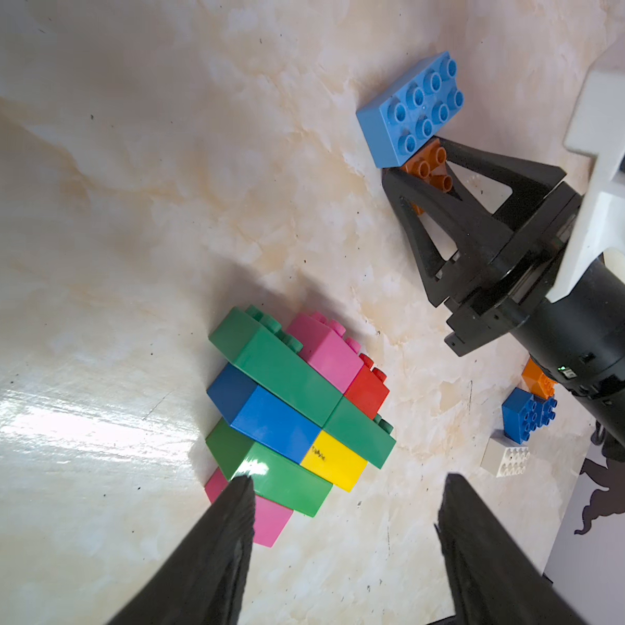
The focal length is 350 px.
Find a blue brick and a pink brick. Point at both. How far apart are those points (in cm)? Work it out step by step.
Blue brick: pixel (411, 109), depth ≈ 18.6 cm
Pink brick: pixel (327, 352), depth ≈ 16.8 cm
Difference across the image ≈ 12.6 cm
Depth difference = 18.6 − 16.8 = 1.8 cm
Total distance = √(difference across the image² + depth difference²) = √(12.6² + 1.8²) = 12.7 cm
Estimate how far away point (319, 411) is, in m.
0.172
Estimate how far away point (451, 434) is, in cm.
32.5
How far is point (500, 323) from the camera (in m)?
0.166
